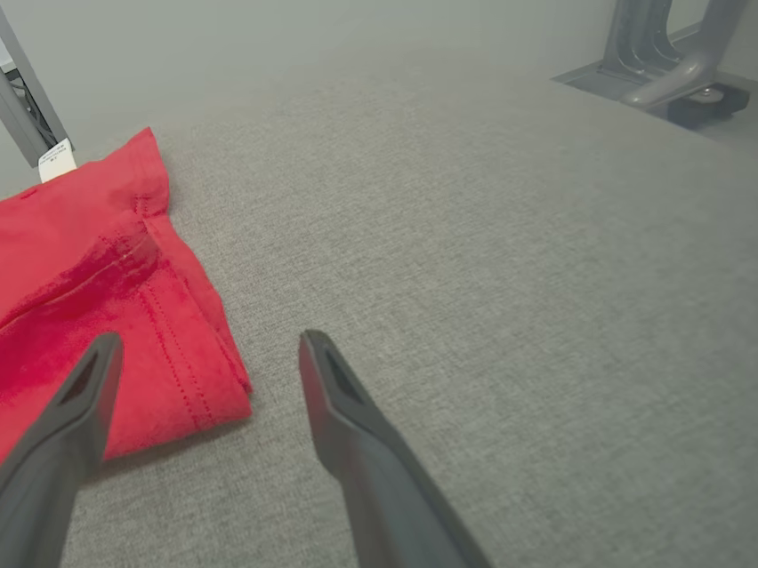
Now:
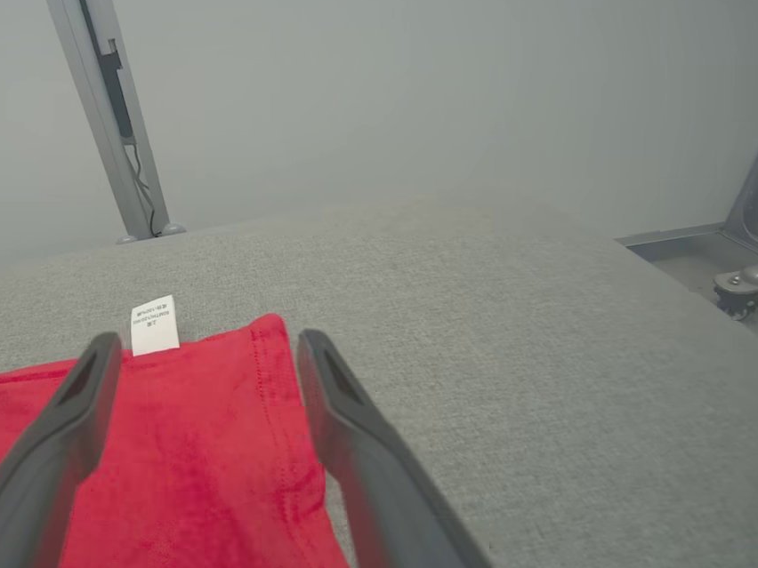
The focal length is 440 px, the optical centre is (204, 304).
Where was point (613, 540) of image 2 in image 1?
[480, 253]
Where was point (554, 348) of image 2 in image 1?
[423, 135]
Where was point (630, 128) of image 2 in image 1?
out of view
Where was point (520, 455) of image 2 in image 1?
[397, 215]
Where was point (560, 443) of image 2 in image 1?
[430, 198]
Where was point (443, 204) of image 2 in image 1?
[321, 56]
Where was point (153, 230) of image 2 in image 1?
hidden
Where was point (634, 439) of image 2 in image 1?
[494, 181]
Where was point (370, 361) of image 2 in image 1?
[262, 185]
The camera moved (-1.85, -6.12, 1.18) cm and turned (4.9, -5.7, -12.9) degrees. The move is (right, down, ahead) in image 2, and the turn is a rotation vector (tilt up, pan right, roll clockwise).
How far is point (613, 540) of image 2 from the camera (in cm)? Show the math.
Same point in image 1: (480, 253)
Lens distortion: too large to triangulate
Estimated depth ~ 14.3 cm
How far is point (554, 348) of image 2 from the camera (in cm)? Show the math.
Same point in image 1: (423, 135)
Lens distortion: small
Without the rotation = (423, 135) rotated by (-4.9, 5.7, 12.9) degrees = (504, 227)
Shift in y = 227 - 348 = -121 px
Pixels from centre = 227 - 304 = -77 px
Depth = (focal length * move down - pixels from centre * move ahead) / shift = (440 * (-6.12) - (-77) * 1.18) / (-121) = (-2692.8 - (-90.86)) / (-121) = -2601.94 / (-121) = 21.5 cm
